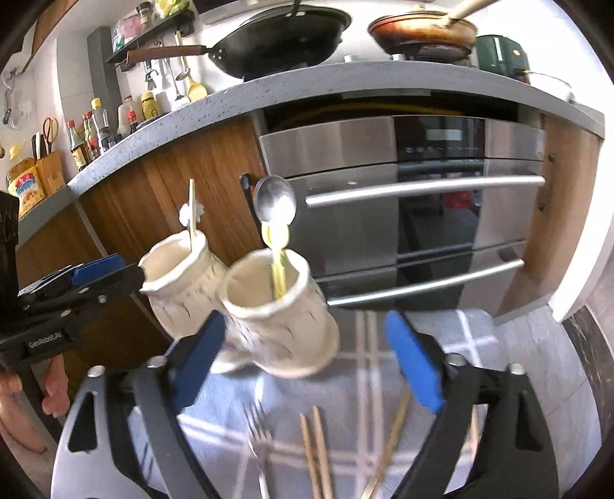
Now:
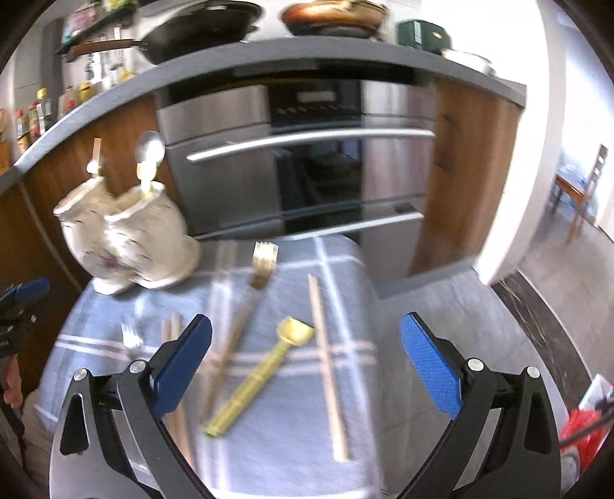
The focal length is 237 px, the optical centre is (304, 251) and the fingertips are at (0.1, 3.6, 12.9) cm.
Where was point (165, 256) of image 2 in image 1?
[306, 348]
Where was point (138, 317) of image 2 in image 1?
[263, 406]
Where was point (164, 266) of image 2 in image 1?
[303, 358]
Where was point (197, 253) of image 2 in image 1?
[337, 336]
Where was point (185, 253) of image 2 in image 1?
[325, 338]
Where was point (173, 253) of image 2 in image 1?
[315, 343]
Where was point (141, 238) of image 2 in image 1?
[282, 337]
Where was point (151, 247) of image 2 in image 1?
[293, 343]
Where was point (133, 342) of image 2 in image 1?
[259, 435]
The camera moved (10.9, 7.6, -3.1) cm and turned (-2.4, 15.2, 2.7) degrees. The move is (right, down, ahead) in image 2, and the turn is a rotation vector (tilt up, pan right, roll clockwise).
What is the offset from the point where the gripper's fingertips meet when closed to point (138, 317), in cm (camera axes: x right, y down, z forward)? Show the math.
In image 1: (263, 406)
Lens distortion: too large to triangulate
Depth by eye ≈ 22.8 cm
Right of the camera ≈ -20.2 cm
Down from the camera ≈ 8.0 cm
Offset = (right, down, depth) - fingertips = (-20.2, 8.0, 22.8) - (0.1, 3.6, 12.9) = (-20.3, 4.4, 9.9) cm
Would the fingertips close on that exact spot? no
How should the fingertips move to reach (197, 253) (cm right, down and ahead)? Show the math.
In image 1: (337, 336)
Lens distortion: too large to triangulate
Depth by eye ≈ 27.7 cm
Right of the camera ≈ -13.5 cm
Down from the camera ≈ 0.2 cm
Offset = (right, down, depth) - fingertips = (-13.5, 0.2, 27.7) - (0.1, 3.6, 12.9) = (-13.6, -3.4, 14.8) cm
Would the fingertips close on that exact spot? no
